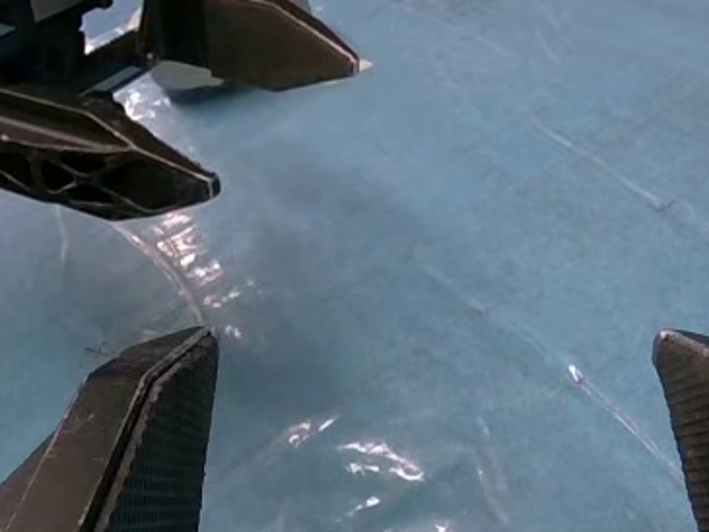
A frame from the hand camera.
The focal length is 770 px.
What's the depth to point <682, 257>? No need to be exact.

9 inches or so.

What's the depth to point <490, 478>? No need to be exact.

7 inches or so.

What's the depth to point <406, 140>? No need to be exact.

12 inches or so.

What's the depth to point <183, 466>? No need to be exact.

3 inches or so.

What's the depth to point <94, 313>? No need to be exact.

11 inches or so.

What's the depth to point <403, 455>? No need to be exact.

8 inches or so.

